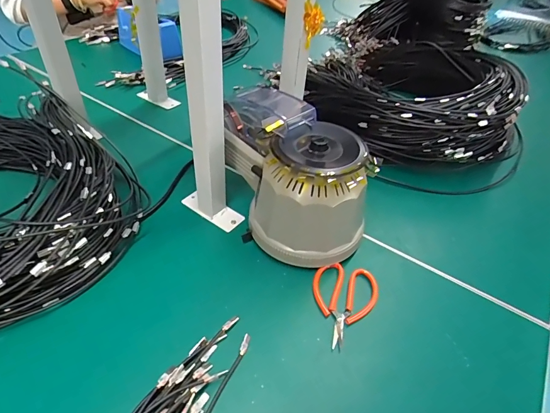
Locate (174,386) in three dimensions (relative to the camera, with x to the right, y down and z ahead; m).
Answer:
(-0.098, 0.176, 0.351)

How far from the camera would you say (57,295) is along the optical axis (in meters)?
0.420

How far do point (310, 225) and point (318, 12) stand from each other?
0.296m

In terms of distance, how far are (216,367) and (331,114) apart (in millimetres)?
507

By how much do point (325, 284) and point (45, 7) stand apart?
571 mm

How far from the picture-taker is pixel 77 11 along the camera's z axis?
3.416 feet

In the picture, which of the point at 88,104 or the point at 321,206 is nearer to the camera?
the point at 321,206

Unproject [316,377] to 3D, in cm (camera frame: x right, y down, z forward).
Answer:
(4.4, 18.2, 38.2)

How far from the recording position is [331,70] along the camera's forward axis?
886mm

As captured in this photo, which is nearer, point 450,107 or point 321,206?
point 321,206

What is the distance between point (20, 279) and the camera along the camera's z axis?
379mm

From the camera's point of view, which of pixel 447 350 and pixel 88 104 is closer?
pixel 447 350

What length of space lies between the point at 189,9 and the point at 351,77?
21.53 inches

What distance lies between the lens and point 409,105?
60.7 centimetres

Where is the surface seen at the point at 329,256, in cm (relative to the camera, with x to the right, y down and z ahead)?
(7.1, 6.5, 47.0)

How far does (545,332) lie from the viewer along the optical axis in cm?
43.5

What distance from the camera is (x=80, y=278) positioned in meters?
0.439

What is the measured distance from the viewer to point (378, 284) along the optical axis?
468 millimetres

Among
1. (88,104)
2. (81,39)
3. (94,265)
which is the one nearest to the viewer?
(94,265)

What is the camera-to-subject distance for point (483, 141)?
0.628 meters

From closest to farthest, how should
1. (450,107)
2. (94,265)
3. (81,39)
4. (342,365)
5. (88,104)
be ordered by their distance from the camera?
(342,365) → (94,265) → (450,107) → (88,104) → (81,39)

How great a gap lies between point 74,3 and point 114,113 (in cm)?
52.0

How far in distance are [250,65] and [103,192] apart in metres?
0.637
